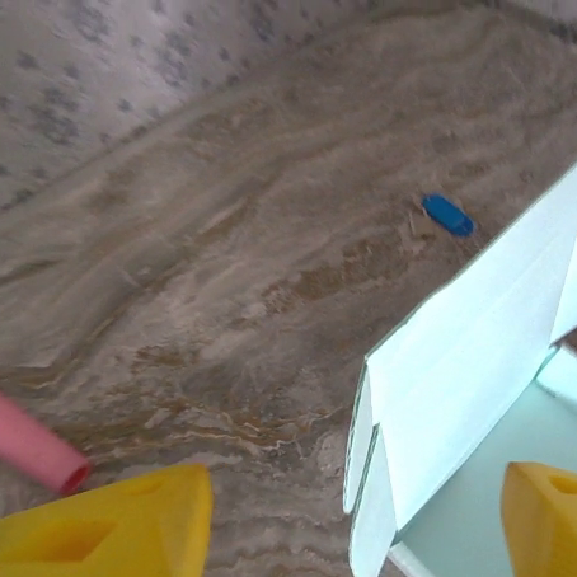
Suppose a fan blew on the lid from the side that faces away from the centre of the picture. Which way would it get pushed, left or right?
A) right
B) left
B)
Was the camera aimed too far right to have the lid centred?
A) no
B) yes
A)
